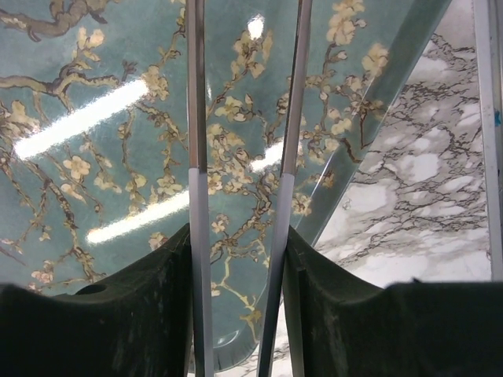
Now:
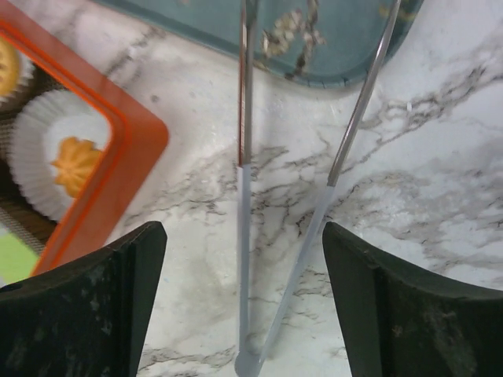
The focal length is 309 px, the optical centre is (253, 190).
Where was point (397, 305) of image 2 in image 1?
on the gripper
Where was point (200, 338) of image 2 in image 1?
out of view
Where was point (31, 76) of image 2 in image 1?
out of view
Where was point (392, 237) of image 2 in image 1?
out of view
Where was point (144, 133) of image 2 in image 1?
out of view
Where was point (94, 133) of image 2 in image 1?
out of view
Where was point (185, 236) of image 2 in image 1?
out of view
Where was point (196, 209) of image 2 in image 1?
out of view
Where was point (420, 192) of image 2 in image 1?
out of view
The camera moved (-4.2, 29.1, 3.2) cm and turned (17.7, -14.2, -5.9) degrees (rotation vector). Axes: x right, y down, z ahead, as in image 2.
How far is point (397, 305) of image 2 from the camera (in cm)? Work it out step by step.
Same point in image 1: it moves with the camera, so can't triangulate
Estimated depth ~ 7.2 cm
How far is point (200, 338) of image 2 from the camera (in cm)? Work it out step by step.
Same point in image 1: out of view, so can't triangulate
Estimated depth ~ 23.6 cm
